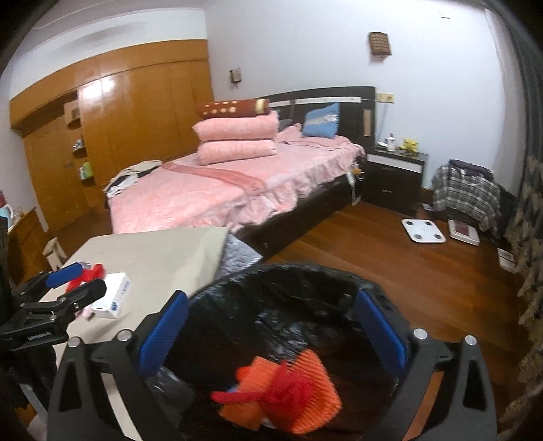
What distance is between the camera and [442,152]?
3.974 feet

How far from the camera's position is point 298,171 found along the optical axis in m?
1.163

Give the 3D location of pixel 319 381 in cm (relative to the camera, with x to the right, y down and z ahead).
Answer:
(6.9, 21.7, 24.0)

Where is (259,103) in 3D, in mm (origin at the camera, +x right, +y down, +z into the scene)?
(-87, -887, 1249)

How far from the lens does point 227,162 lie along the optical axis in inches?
55.61

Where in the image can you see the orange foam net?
(312, 389)

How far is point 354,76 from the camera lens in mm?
1457

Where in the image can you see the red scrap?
(271, 393)

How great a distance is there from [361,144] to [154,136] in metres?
2.937

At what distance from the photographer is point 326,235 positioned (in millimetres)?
1317

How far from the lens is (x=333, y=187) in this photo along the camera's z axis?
4.557ft

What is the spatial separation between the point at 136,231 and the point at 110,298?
47.4cm

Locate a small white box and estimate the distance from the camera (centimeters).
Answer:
(113, 299), 29.6 centimeters

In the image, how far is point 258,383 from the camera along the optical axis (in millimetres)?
260

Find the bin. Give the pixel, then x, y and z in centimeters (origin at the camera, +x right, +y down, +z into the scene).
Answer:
[295, 271], at (3.9, 6.5, 33.7)

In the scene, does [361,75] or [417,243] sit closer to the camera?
[417,243]

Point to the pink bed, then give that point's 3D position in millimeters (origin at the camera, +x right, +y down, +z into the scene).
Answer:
(221, 189), at (-238, -197, 949)

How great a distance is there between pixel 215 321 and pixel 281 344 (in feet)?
0.431

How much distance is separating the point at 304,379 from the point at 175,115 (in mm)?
3675

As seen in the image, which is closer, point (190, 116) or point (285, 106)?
point (285, 106)

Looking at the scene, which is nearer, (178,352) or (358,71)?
(178,352)

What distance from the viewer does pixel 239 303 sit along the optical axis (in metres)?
0.344
